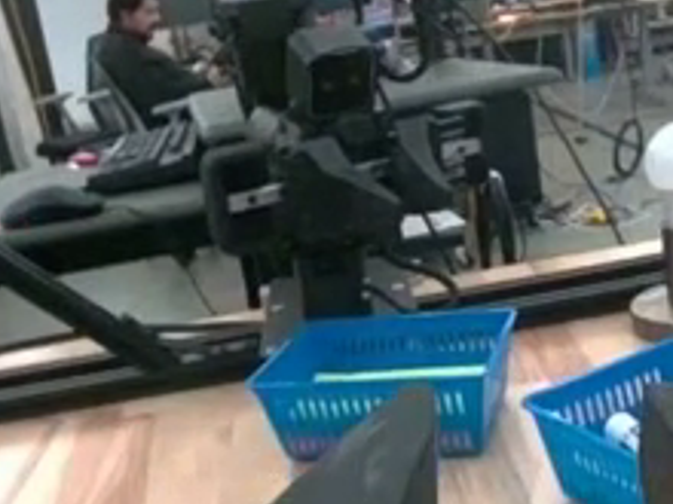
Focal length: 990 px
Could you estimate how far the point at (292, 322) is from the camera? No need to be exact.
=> Approx. 77 centimetres
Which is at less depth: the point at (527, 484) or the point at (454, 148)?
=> The point at (527, 484)
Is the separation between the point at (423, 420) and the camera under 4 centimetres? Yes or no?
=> No
